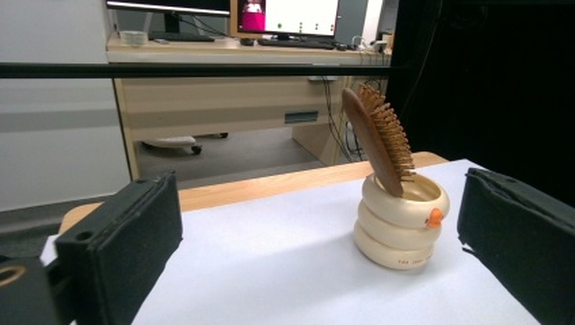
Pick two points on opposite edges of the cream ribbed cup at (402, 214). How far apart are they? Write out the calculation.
Physical span ~ 11.0 cm
Edges: (392, 267), (408, 183)
Span in pixels = sqrt((408 - 392)**2 + (267 - 183)**2) = 86 px
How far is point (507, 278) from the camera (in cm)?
7.5
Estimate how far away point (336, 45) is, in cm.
169.0
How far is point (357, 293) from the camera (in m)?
0.329
